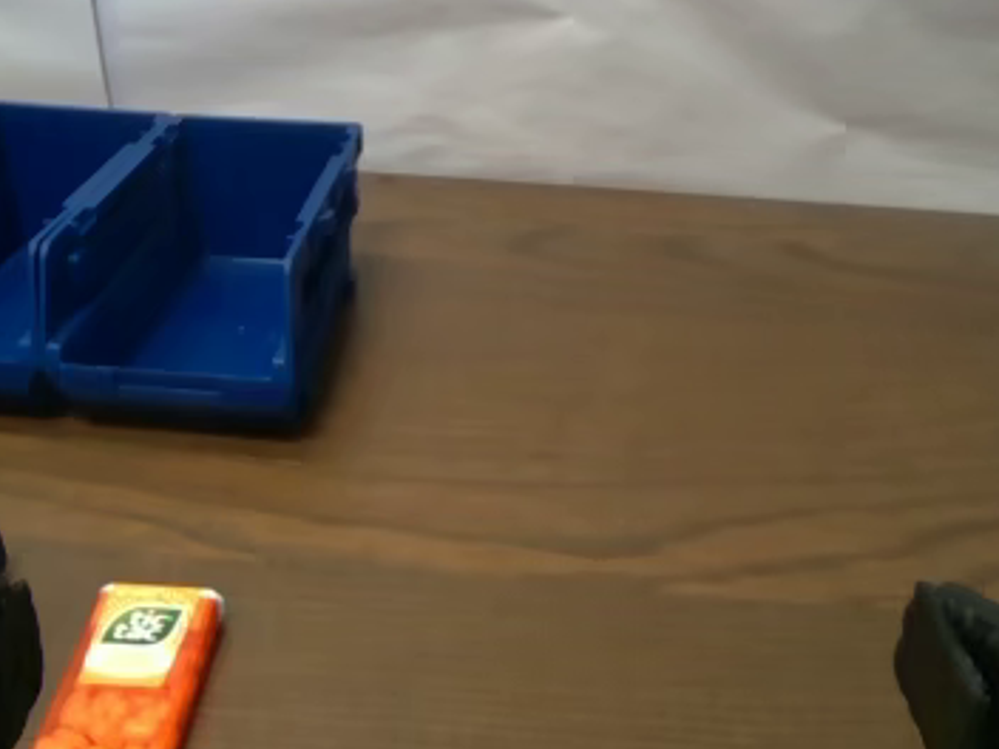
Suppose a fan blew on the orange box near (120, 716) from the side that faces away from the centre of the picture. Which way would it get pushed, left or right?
right
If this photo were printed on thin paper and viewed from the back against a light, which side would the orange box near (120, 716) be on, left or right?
right
